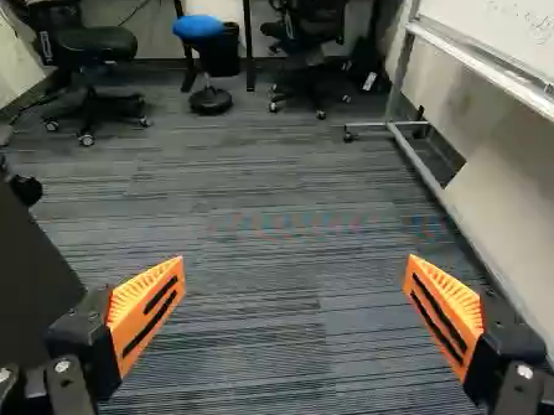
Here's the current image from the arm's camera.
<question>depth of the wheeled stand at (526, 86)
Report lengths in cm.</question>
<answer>82.4 cm</answer>
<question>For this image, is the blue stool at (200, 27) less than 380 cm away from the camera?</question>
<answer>Yep</answer>
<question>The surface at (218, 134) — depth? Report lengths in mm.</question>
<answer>2007 mm</answer>
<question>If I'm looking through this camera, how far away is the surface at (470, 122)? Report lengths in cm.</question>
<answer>152.0 cm</answer>
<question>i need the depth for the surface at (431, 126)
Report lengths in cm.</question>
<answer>189.4 cm</answer>
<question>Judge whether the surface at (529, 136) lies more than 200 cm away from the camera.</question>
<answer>Nope</answer>
